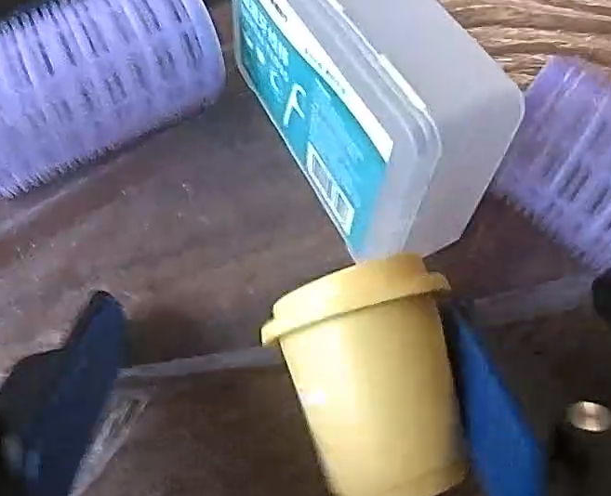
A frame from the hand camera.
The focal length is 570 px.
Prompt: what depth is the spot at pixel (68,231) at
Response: 4.9 inches

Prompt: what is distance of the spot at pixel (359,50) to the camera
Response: 3.6 inches

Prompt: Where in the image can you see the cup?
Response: (375,398)

